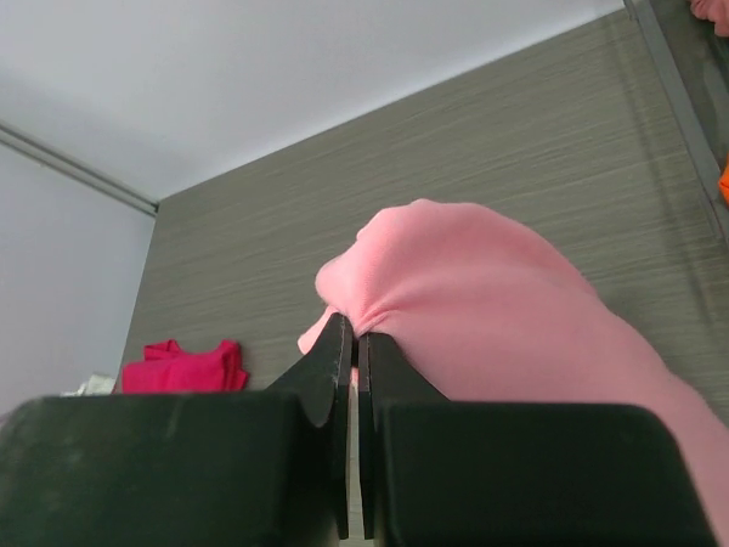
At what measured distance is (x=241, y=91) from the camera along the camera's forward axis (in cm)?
68.3

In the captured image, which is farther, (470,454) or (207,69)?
(207,69)

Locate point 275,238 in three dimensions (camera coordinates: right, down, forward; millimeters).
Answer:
(-132, -52, 706)

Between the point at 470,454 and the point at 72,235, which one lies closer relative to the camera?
the point at 470,454

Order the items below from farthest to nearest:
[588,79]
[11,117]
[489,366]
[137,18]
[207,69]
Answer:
[11,117] > [207,69] > [137,18] > [588,79] > [489,366]

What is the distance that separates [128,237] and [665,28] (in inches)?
36.26

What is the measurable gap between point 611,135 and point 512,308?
39.8cm

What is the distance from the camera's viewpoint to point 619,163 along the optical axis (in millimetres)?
454

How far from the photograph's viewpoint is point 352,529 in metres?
0.100

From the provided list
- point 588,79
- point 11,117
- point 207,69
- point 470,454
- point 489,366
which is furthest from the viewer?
point 11,117

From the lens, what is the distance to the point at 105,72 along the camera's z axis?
658 millimetres

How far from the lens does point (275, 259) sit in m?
0.691

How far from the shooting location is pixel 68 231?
0.846 metres

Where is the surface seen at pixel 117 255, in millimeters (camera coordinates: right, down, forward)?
(-477, -34, 915)

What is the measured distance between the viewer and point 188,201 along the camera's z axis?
888 mm

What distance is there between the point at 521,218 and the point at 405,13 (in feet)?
0.919

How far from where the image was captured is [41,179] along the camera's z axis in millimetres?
821

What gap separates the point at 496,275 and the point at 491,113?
456 millimetres

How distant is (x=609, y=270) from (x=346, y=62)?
41.8 centimetres

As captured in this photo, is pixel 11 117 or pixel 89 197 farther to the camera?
pixel 89 197

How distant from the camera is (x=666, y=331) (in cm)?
38.5

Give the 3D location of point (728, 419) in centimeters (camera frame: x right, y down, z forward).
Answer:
(26.6, 10.7, 34.5)

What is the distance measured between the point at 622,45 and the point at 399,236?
0.491m
